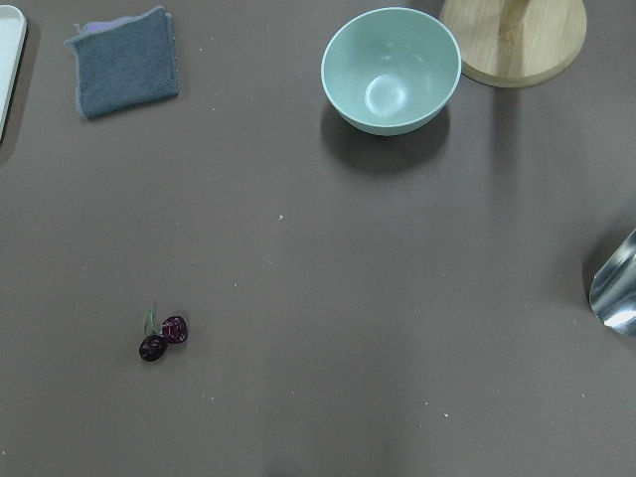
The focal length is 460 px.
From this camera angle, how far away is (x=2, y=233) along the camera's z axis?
0.53 metres

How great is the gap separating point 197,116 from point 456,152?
293 millimetres

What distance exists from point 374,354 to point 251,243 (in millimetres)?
167

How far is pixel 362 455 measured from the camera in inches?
16.30

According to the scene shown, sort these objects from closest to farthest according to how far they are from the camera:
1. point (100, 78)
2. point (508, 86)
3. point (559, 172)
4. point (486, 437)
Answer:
point (486, 437), point (559, 172), point (508, 86), point (100, 78)

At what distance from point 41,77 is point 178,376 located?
42.1cm

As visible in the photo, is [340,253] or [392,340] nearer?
[392,340]

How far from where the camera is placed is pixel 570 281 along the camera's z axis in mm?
424

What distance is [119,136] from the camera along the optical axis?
1.772 ft

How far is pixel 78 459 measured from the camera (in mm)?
452

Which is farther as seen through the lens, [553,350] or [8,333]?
[8,333]

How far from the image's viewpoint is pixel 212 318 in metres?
0.47

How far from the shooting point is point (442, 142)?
1.567ft

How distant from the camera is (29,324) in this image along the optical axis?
1.632ft

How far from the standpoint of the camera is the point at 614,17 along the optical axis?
19.07 inches

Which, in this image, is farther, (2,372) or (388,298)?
(2,372)

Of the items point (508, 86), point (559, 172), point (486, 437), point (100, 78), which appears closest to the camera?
point (486, 437)

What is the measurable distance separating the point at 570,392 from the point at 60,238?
1.780ft

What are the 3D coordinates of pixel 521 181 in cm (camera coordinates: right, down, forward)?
(20.0, -5.5, 45.5)

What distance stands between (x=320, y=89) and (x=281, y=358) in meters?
0.29

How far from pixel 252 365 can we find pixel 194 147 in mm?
250

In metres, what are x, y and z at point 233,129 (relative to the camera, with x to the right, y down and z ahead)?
(-0.097, -0.121, 0.519)

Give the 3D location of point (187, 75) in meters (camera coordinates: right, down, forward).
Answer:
(-0.157, -0.193, 0.547)
